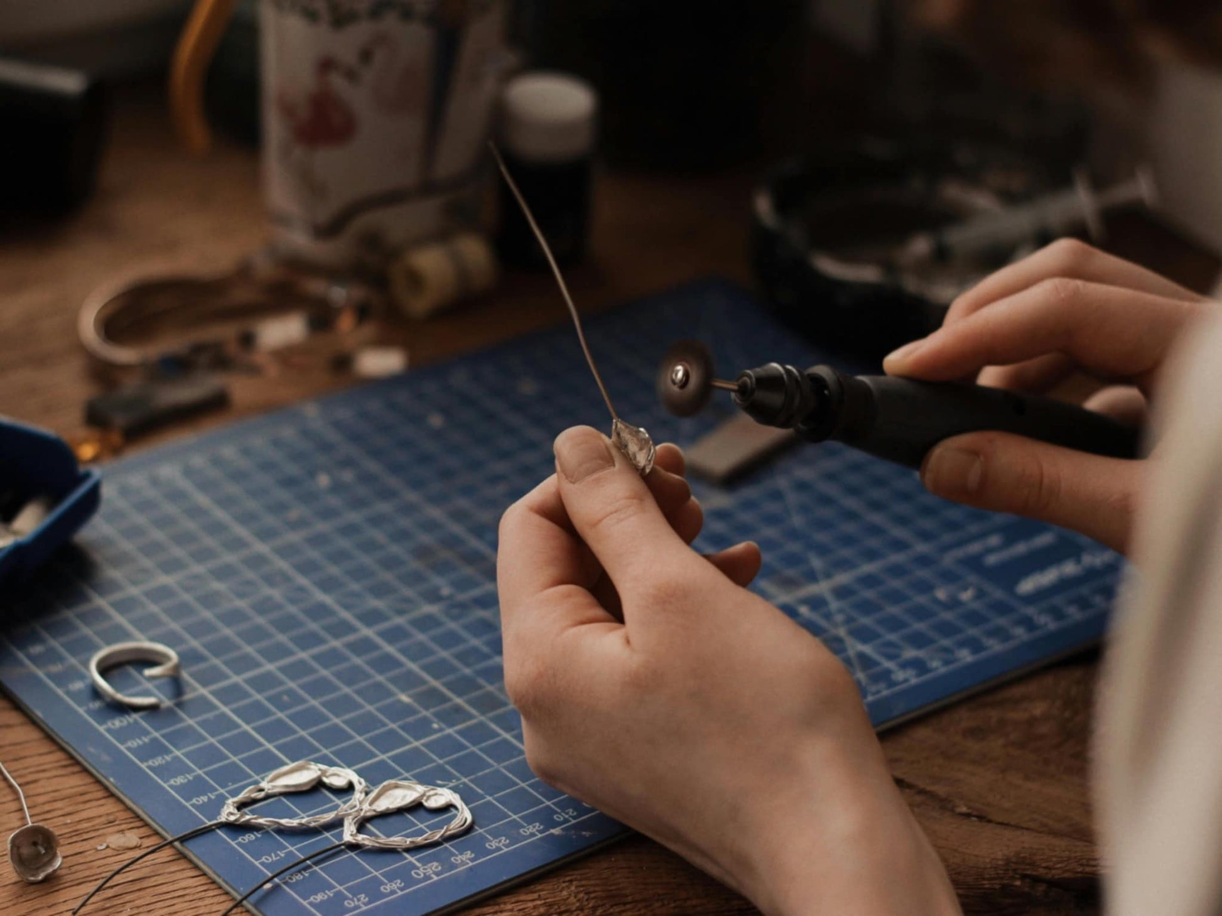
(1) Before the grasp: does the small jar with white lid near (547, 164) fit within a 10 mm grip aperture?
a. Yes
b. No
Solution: b
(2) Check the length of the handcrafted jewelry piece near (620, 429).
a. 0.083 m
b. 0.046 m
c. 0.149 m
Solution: a
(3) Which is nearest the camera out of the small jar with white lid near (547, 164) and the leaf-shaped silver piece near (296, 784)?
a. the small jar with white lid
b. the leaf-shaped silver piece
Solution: b
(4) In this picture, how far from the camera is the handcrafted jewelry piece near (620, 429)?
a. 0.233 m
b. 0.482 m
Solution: b
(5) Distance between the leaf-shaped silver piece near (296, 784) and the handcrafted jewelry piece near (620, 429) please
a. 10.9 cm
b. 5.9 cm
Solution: a
